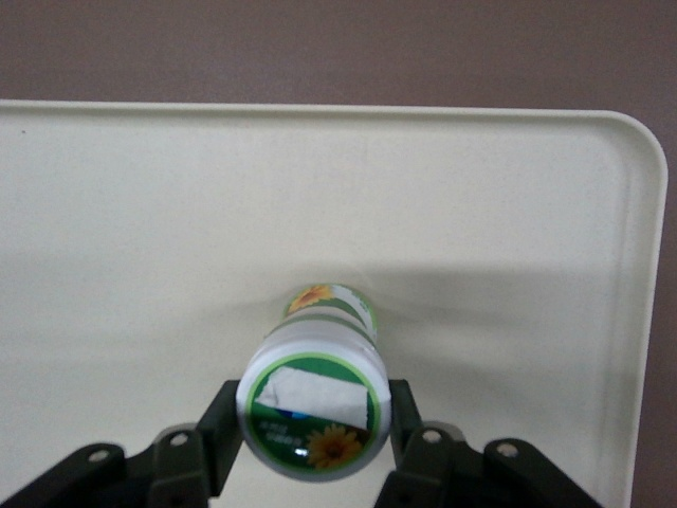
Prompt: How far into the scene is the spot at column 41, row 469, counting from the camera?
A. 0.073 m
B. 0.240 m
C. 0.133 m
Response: B. 0.240 m

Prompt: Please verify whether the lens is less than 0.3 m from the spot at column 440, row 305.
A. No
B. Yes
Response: B. Yes

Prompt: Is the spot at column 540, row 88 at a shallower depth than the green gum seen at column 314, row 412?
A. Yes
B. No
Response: B. No

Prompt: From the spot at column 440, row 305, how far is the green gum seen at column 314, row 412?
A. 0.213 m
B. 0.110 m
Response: B. 0.110 m

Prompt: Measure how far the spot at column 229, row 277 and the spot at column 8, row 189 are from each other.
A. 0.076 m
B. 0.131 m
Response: B. 0.131 m

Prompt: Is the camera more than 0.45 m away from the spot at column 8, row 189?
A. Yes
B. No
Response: B. No

